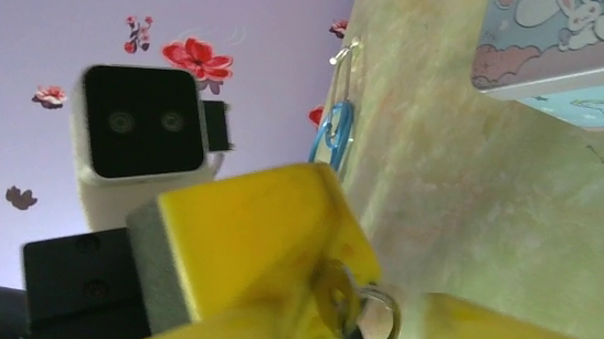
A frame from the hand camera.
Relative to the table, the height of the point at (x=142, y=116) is 21.2 cm.
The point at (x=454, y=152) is 0.0 cm above the table.
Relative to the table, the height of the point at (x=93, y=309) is 20.6 cm.
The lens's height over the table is 19.4 cm.
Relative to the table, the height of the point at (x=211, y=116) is 18.8 cm.
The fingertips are 15.1 cm off the table.
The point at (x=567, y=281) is 0.0 cm above the table.
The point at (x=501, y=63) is 7.5 cm above the table.
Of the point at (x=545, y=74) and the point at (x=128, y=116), the point at (x=128, y=116) is higher.
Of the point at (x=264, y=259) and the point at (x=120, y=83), the point at (x=120, y=83) is higher.
